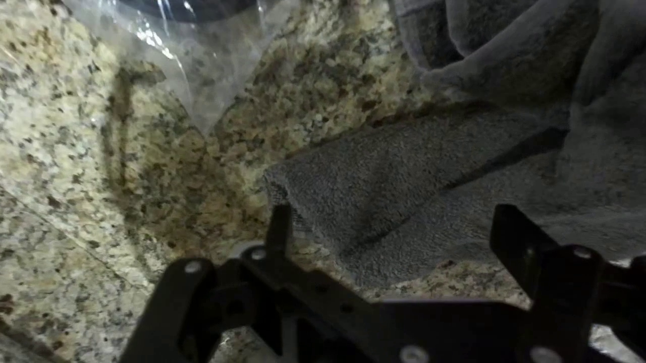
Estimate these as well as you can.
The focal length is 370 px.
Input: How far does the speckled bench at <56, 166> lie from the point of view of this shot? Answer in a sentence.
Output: The speckled bench at <56, 166> appears at a camera distance of 250 millimeters.
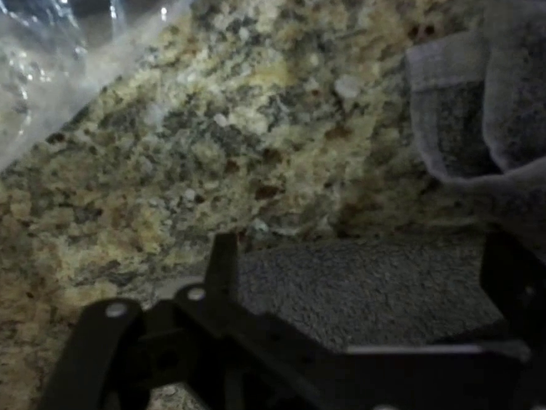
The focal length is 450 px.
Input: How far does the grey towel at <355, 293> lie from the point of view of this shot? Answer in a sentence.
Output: The grey towel at <355, 293> appears at a camera distance of 184 millimeters.
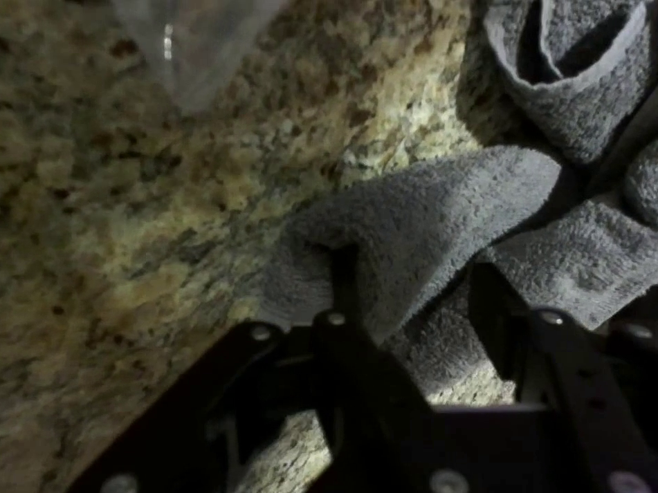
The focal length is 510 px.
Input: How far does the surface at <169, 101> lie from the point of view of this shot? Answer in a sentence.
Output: The surface at <169, 101> appears at a camera distance of 147 millimeters.
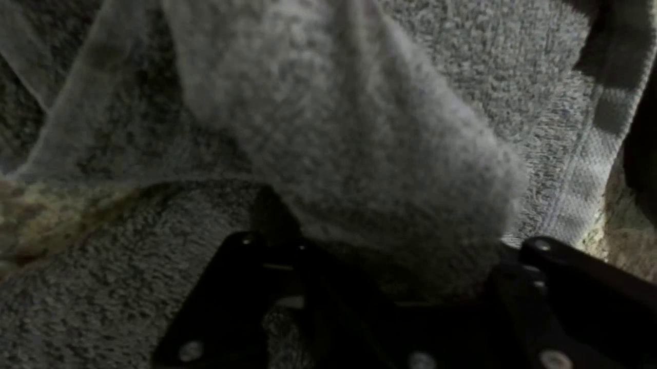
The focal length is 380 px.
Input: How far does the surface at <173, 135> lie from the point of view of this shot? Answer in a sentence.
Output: The surface at <173, 135> appears at a camera distance of 120 millimeters.
